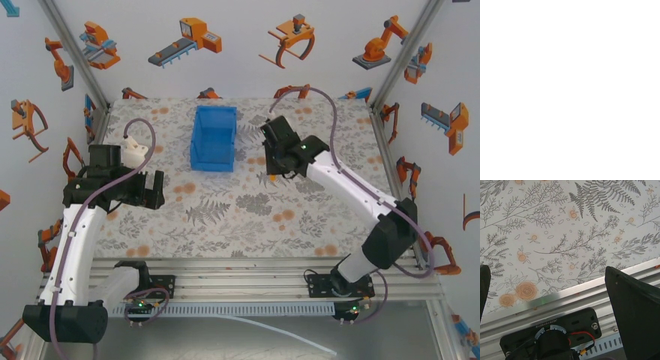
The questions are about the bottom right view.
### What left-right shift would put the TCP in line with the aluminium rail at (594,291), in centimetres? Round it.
10 to the right

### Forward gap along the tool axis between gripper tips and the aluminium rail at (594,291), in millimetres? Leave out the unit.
89

